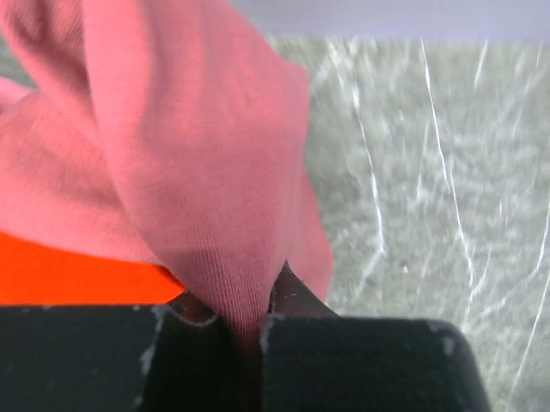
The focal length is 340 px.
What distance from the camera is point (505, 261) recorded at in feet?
1.465

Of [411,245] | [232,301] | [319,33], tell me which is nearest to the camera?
[232,301]

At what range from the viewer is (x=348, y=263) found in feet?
1.358

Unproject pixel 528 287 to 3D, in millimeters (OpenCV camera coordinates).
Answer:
(346, 109, 453)

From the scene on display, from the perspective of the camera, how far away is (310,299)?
0.275 ft

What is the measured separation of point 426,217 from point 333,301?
0.161m

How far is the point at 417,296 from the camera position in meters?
0.429

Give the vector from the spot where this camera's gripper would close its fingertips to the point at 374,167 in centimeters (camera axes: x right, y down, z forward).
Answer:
(13.0, -6.8, 26.6)

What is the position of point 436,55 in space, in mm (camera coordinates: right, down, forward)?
(207, -194, 423)

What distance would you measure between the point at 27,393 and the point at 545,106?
23.26 inches

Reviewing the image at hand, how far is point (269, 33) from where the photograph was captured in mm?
391

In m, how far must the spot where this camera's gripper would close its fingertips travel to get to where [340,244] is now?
0.278

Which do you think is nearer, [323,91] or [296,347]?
[296,347]

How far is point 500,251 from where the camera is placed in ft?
1.459

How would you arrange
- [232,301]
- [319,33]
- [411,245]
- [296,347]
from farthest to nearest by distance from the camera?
[411,245] → [319,33] → [232,301] → [296,347]

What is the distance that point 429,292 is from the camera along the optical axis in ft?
1.415

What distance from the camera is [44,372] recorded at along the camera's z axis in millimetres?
30

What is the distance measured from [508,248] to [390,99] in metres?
0.256

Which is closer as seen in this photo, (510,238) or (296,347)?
(296,347)

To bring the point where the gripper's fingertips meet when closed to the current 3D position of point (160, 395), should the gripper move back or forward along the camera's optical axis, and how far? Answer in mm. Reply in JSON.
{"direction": "back", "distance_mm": 114}

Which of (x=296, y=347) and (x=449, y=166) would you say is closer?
(x=296, y=347)

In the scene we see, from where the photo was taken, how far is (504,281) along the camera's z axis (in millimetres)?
447

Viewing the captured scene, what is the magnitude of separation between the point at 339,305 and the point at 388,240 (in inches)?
3.98

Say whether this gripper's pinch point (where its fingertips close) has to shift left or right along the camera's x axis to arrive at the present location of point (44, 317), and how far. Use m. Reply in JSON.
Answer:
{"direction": "left", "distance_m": 0.018}

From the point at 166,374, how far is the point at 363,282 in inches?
16.03

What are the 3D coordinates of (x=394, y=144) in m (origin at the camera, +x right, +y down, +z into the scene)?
(0.151, -0.079, 0.418)

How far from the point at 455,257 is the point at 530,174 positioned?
15.5 centimetres
